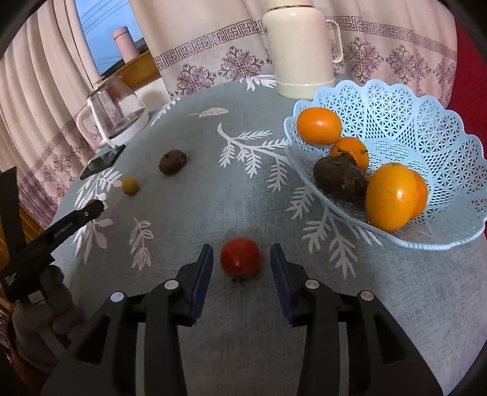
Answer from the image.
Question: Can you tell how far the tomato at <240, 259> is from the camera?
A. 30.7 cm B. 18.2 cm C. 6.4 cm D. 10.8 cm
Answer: D

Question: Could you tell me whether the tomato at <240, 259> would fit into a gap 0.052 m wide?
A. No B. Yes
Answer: B

